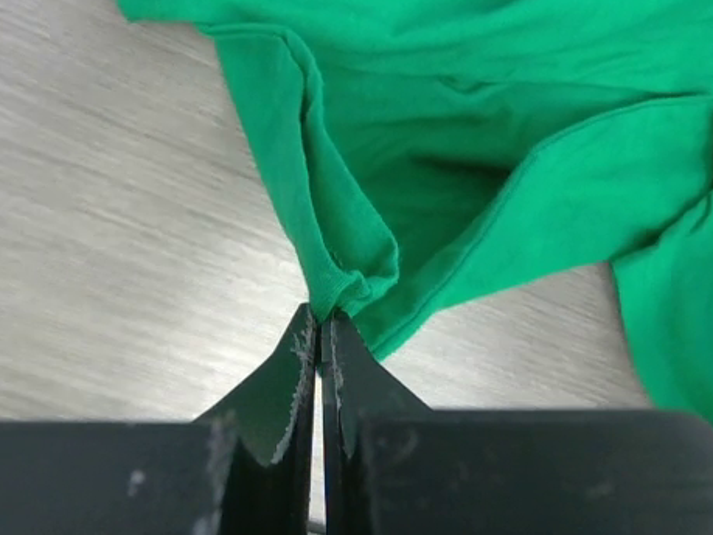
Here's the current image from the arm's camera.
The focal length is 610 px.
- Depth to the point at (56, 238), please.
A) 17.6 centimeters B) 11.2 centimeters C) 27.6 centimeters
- C)
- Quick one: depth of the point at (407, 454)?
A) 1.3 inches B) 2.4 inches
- A)
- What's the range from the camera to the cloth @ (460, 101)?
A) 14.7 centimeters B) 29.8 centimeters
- B)
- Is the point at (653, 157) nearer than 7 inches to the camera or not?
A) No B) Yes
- A)
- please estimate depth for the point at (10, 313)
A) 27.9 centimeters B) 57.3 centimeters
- A)
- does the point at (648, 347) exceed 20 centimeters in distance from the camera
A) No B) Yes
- B)
